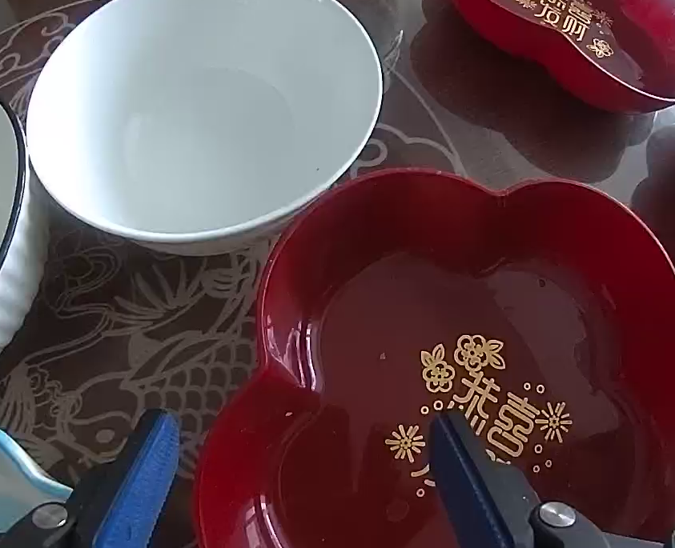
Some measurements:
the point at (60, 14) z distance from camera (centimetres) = 22.0
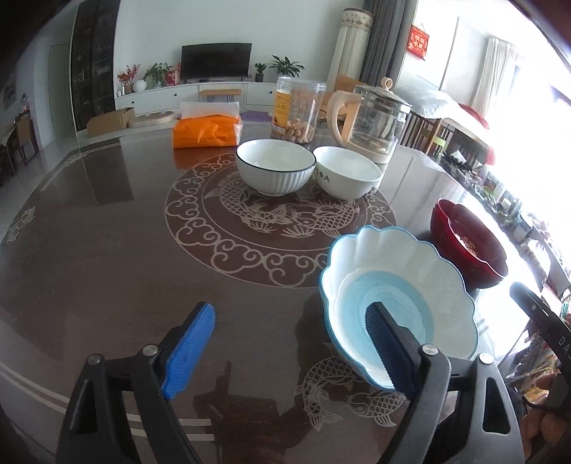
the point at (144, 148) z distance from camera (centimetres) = 39.4
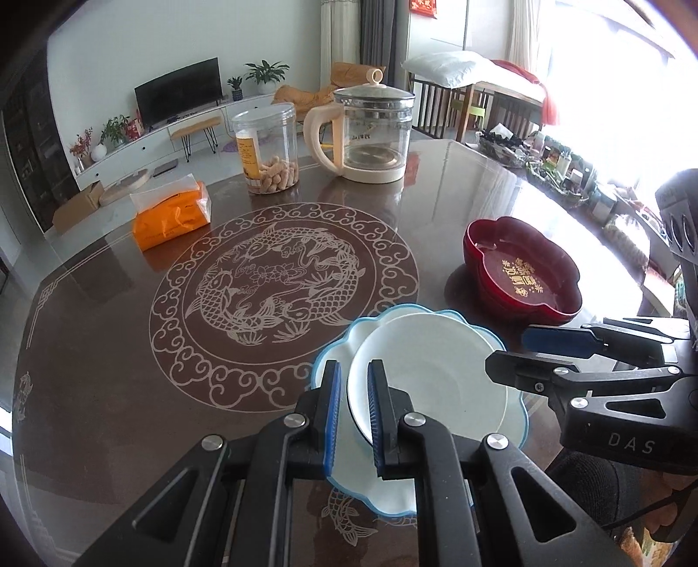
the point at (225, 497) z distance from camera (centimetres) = 5.4
